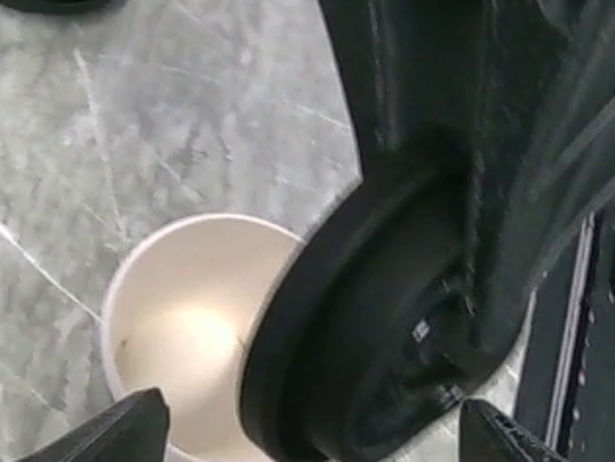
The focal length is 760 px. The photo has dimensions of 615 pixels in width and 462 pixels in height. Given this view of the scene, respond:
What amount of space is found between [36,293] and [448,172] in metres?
0.225

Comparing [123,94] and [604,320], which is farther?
[604,320]

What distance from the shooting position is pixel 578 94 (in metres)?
0.143

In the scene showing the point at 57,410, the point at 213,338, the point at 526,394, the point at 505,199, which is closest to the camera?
the point at 505,199

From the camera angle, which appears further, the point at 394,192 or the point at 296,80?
the point at 296,80

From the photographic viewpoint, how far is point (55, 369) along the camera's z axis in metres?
0.314

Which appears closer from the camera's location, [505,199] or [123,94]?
[505,199]

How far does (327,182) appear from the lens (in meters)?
0.392

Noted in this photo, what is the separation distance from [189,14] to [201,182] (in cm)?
8.9

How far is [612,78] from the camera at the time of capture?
5.80 inches

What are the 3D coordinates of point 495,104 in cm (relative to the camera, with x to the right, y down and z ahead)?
(3.2, -2.1, 13.3)

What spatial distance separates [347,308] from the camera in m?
0.144

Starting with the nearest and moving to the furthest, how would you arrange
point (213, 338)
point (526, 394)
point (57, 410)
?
point (57, 410)
point (213, 338)
point (526, 394)

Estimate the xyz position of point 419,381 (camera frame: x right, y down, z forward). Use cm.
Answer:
(2.4, 3.2, 16.1)

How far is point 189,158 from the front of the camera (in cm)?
36.9

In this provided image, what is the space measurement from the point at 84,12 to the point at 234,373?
183mm

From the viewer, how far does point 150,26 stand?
385mm

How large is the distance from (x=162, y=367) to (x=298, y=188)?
113mm

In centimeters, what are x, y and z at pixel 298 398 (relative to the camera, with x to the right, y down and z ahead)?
(-0.2, 3.4, 15.1)

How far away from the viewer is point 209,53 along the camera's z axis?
0.392 metres

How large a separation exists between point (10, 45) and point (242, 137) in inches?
4.35

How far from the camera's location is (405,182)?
0.483ft

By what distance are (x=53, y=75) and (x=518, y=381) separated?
27.4 centimetres
